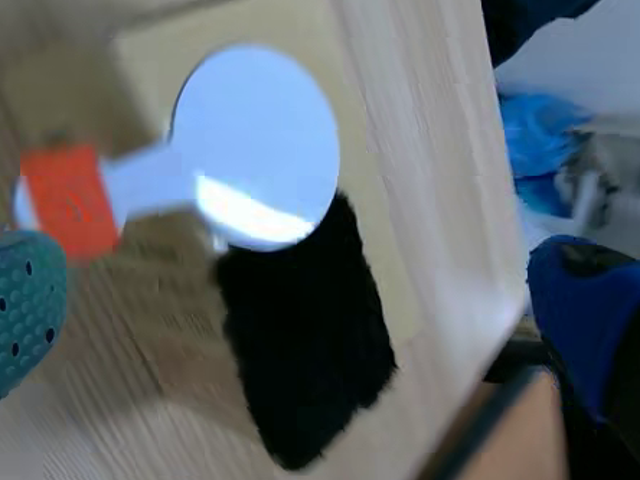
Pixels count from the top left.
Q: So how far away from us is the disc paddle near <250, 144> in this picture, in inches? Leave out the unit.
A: 7.8
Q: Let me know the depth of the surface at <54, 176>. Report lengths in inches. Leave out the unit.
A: 6.2
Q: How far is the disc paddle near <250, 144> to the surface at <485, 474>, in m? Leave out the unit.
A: 0.504
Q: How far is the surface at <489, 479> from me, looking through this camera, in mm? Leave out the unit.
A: 581
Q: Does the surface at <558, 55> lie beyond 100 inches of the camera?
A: no
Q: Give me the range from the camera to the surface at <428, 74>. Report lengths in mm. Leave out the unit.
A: 456
